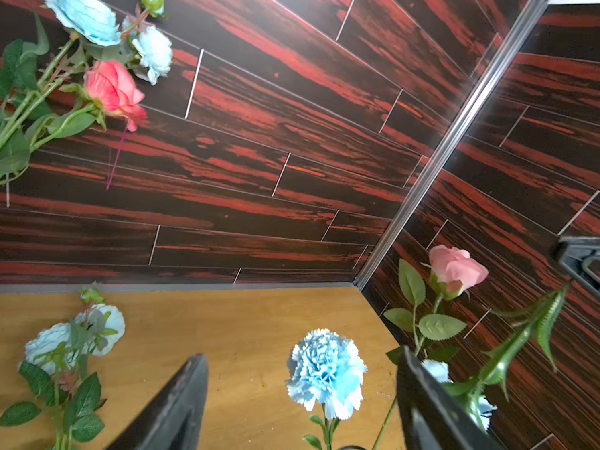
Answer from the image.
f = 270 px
If the picture were mirrored vertically, on which side of the blue bloom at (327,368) would the pink rose at (111,88) show up, left or right?
Left
If the photo were a map with north at the top, would the pink rose at (111,88) be north of the blue bloom?
Yes
Sorting the pink rose at (111,88) and the blue bloom by pixel x in ascending order, which comes first, the blue bloom or the pink rose at (111,88)?
The pink rose
